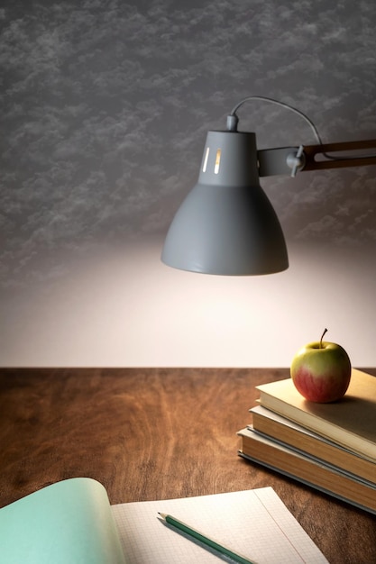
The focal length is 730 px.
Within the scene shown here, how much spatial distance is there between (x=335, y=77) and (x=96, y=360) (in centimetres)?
89

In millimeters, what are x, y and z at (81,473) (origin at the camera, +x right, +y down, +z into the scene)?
(-172, 310, 1181)

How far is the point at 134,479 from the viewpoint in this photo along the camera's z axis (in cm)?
116

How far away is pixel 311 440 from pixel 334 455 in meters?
0.05

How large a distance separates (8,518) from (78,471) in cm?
23

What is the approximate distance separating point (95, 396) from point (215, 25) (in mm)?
874

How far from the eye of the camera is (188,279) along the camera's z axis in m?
1.78

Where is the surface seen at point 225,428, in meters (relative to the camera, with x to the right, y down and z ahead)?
(0.07, 0.27, 1.36)

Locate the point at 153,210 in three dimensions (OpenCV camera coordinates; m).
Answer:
(-0.08, -0.17, 1.74)

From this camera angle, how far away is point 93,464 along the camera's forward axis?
47.8 inches

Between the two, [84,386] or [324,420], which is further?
[84,386]

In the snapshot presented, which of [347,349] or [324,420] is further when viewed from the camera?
[347,349]

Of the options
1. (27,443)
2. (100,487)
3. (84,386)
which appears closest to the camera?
(100,487)

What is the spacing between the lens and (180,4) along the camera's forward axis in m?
1.65

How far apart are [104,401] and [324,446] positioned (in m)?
0.53

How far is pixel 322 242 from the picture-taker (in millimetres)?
1764

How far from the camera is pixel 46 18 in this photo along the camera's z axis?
5.41ft

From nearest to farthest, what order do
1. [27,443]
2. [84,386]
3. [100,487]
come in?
[100,487]
[27,443]
[84,386]

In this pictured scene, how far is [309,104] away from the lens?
169cm

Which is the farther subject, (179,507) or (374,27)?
(374,27)

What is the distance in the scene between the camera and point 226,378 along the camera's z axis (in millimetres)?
1643

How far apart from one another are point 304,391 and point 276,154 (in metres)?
0.39

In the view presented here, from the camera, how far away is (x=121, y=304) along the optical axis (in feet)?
5.85
